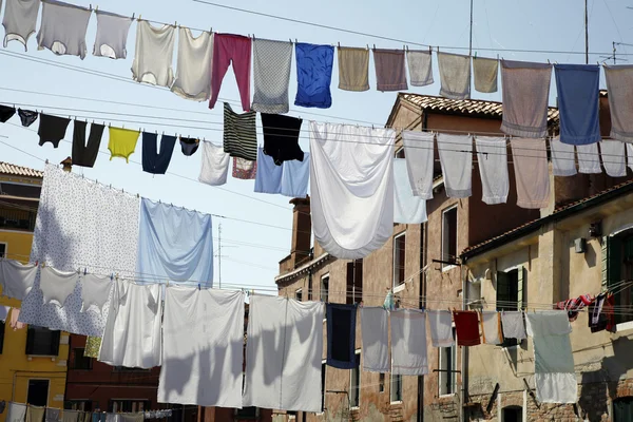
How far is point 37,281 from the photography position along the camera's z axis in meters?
20.0

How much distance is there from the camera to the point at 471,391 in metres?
23.7

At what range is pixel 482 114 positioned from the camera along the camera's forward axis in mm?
27406

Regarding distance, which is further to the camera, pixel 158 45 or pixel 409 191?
pixel 409 191

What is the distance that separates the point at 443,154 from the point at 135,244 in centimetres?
729

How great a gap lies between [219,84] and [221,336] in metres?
5.06

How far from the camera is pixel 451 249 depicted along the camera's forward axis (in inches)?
1032

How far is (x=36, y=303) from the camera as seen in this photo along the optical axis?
19.9 meters

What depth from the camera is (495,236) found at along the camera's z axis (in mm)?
24828

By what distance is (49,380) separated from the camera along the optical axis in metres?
44.6

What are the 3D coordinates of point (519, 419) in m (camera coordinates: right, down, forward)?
(4.35, 4.46, 21.50)

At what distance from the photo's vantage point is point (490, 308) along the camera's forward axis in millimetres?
23172

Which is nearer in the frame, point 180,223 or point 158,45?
point 158,45

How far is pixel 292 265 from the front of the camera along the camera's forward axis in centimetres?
3894

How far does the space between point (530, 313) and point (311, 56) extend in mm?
6639

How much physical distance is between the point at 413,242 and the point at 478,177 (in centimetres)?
322

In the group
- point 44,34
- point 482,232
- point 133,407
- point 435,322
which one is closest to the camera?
point 44,34

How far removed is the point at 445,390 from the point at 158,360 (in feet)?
27.7

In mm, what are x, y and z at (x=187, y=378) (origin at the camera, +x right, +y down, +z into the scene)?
(-2480, 3209, 19266)

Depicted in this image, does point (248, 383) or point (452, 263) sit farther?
point (452, 263)

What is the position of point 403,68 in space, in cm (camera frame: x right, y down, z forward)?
(153, -251, 1762)

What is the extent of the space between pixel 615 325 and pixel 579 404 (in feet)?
6.30

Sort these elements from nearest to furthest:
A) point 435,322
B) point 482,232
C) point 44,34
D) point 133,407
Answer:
point 44,34, point 435,322, point 482,232, point 133,407
